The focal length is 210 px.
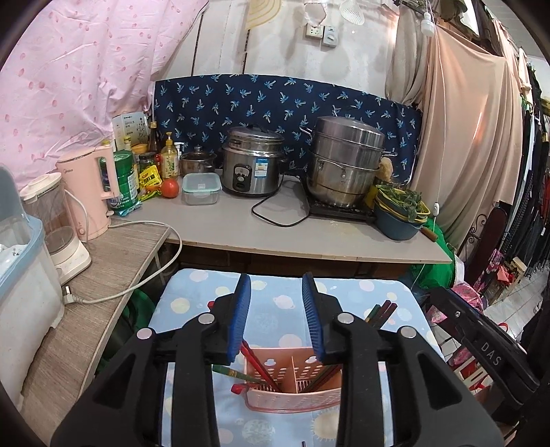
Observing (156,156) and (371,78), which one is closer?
(156,156)

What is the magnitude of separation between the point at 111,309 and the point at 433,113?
1.427 metres

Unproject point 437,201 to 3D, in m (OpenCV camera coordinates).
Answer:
(0.875, -0.116, 0.899)

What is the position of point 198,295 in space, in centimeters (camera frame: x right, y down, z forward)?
(-18.2, 17.0, 45.4)

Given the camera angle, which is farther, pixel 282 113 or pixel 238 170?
pixel 282 113

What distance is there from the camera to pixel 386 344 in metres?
0.064

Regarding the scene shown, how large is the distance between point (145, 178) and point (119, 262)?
48.9 cm

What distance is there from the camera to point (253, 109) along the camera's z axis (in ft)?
2.997

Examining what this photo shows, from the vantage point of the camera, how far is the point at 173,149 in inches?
33.24

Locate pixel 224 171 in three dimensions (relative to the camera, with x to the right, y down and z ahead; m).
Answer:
(-0.208, -0.210, 0.819)

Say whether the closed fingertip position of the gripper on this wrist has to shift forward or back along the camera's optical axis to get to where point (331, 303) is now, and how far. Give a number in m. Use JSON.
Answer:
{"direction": "back", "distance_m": 0.039}

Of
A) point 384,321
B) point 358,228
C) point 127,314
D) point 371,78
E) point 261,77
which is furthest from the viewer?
point 371,78

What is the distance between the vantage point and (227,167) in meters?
0.794

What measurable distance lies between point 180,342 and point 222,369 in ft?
0.319

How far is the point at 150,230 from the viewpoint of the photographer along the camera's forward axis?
52.8 centimetres

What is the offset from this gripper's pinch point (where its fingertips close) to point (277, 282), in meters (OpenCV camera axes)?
(0.004, 0.117, 0.392)

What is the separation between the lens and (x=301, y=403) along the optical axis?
20.9 cm

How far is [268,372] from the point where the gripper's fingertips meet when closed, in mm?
233

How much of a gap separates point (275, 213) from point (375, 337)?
2.339 ft

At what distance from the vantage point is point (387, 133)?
3.075ft

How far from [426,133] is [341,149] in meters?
0.618

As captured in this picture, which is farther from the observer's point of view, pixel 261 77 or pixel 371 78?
pixel 371 78

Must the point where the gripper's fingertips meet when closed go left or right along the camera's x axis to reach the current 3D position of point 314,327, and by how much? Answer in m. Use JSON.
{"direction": "right", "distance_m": 0.017}

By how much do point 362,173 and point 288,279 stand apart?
1.500 ft

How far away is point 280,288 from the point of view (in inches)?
20.06

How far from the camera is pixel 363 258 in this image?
0.611 meters

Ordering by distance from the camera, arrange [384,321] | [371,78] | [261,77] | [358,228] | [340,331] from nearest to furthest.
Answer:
[340,331]
[384,321]
[358,228]
[261,77]
[371,78]
